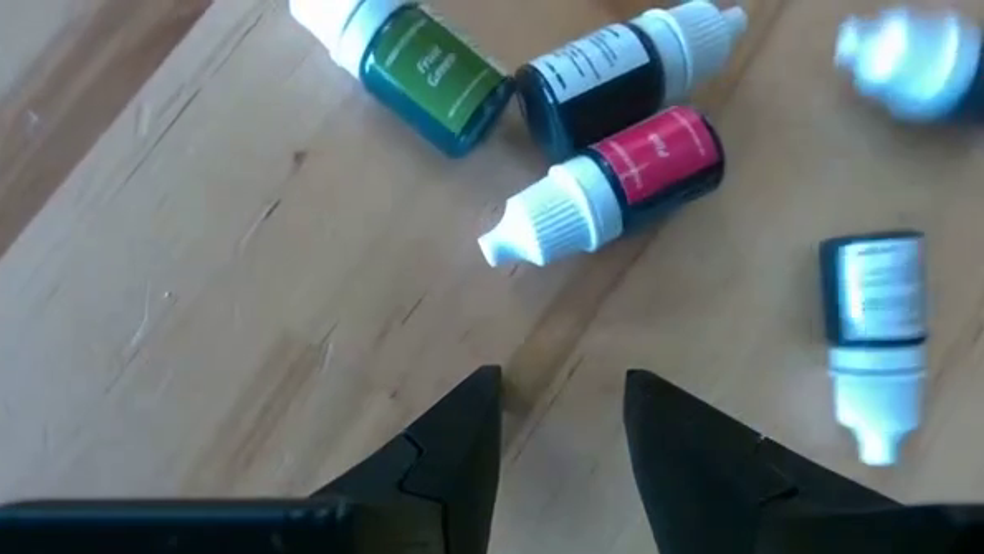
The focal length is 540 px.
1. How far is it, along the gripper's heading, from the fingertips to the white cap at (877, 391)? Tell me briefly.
Approximately 0.6 cm.
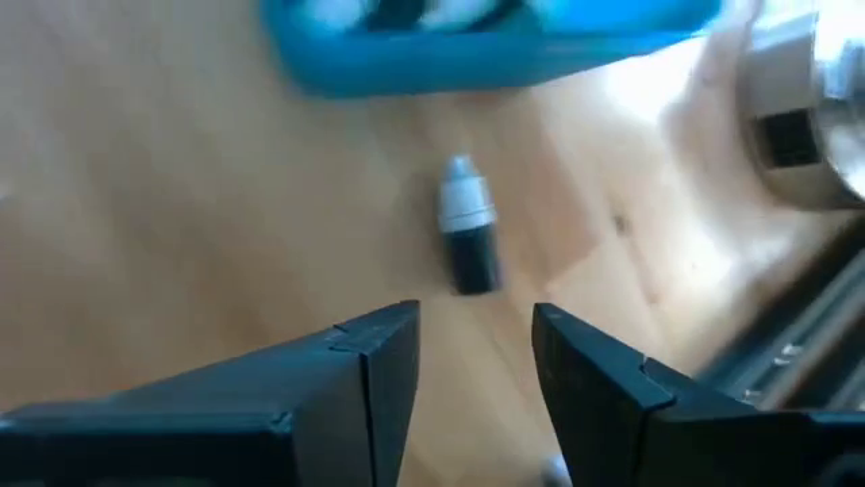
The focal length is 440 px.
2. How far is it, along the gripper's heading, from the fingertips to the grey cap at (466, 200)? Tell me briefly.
Approximately 6.7 cm.
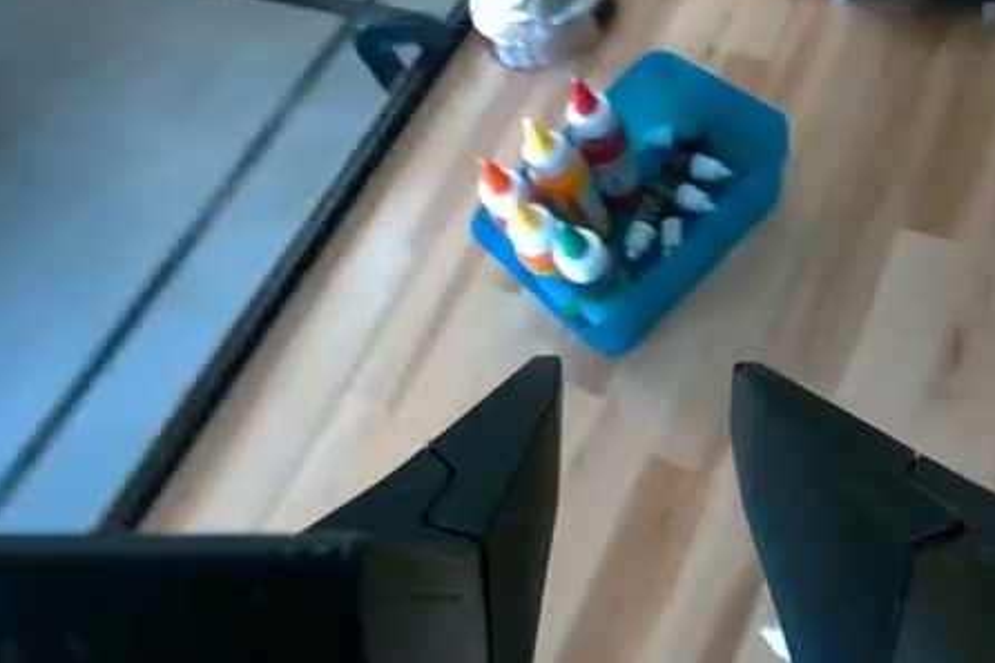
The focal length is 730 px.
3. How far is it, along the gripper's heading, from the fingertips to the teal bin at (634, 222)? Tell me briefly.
Approximately 39.0 cm.
